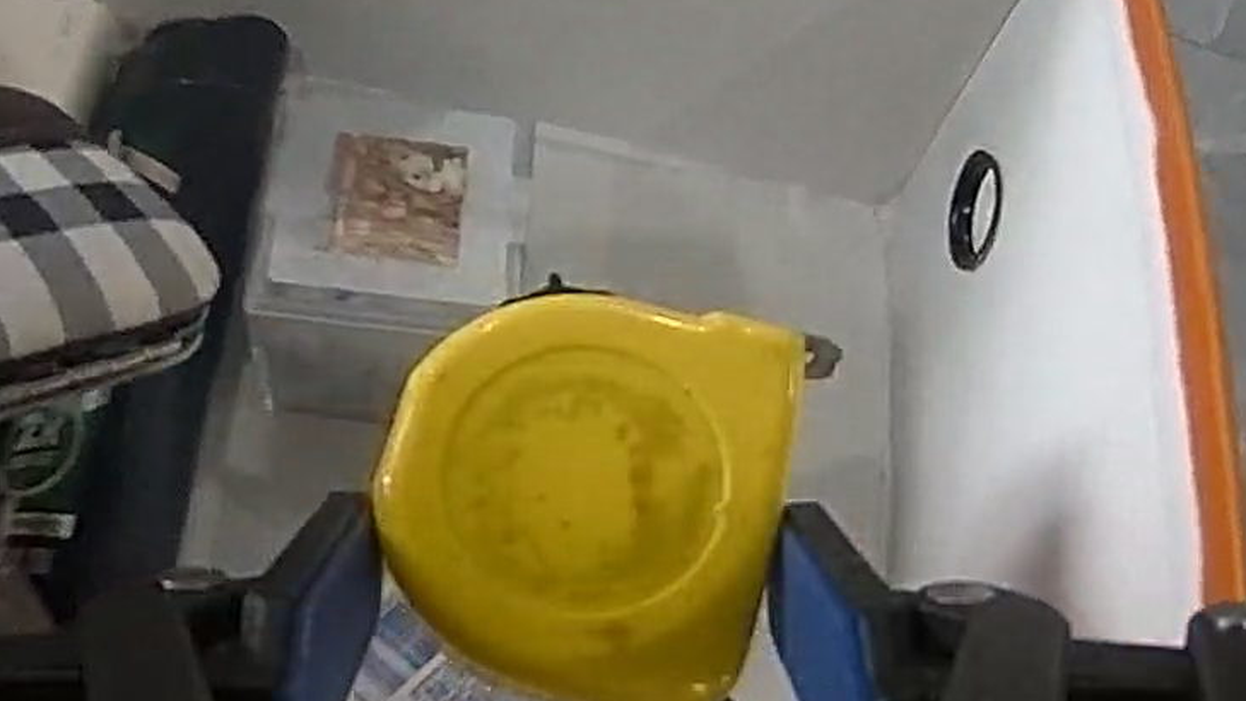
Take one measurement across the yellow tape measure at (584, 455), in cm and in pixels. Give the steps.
Real size ≈ 4.7 cm
Opposite edges: (539, 698), (615, 295)
Size in pixels = √((615 − 539)² + (698 − 295)²) = 410 px
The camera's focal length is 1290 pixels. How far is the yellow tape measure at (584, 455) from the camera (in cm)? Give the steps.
Depth = focal length × real size ÷ size in pixels = 1290 × 4.7 ÷ 410 = 14.8 cm
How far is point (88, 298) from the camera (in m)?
0.150
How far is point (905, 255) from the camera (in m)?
0.277
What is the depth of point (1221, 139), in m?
0.926
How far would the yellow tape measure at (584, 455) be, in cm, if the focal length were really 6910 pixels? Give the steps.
Depth = focal length × real size ÷ size in pixels = 6910 × 4.7 ÷ 410 = 79.2 cm
